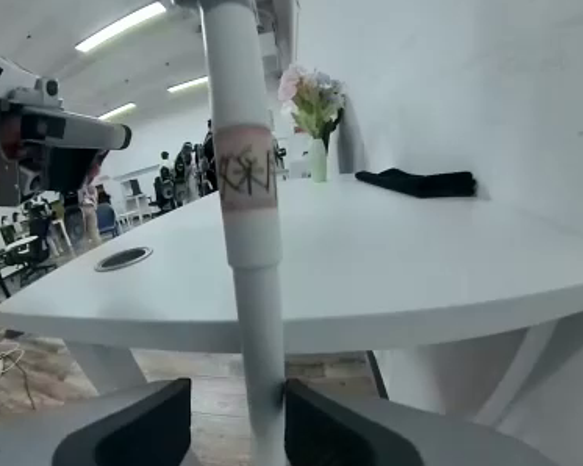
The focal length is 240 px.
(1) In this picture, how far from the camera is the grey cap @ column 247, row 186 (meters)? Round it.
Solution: 0.09 m
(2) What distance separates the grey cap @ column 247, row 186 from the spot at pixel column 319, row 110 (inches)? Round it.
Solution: 27 in
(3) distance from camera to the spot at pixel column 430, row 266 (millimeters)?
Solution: 155 mm
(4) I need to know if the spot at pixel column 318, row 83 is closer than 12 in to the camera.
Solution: No
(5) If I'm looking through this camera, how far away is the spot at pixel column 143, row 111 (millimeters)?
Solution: 5059 mm
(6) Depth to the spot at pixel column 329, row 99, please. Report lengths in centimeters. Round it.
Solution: 68 cm
